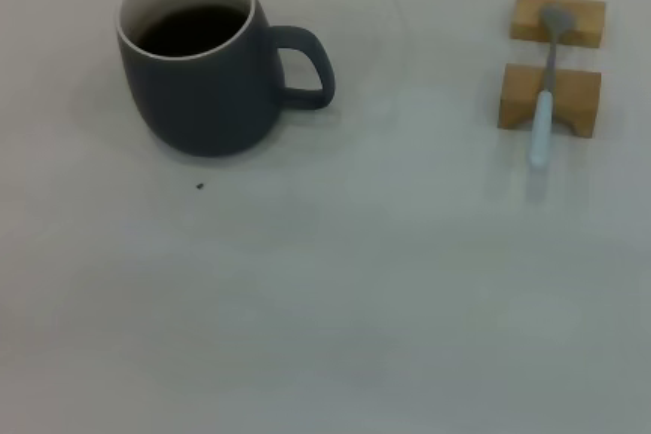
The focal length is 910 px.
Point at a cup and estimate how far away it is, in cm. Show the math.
Pixel: (178, 65)
Edges: (133, 97), (268, 24)
Size in pixels = sqrt((268 - 133)^2 + (97 - 24)^2) = 153 px
True size ≈ 9.4 cm
Distance from the camera = focal length * true size / size in pixels = 910 * 9.4 / 153 = 55.9 cm
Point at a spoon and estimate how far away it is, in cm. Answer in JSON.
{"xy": [556, 20], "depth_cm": 62.5}
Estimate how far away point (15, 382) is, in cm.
52.0
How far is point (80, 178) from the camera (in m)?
0.588
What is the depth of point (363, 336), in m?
0.530
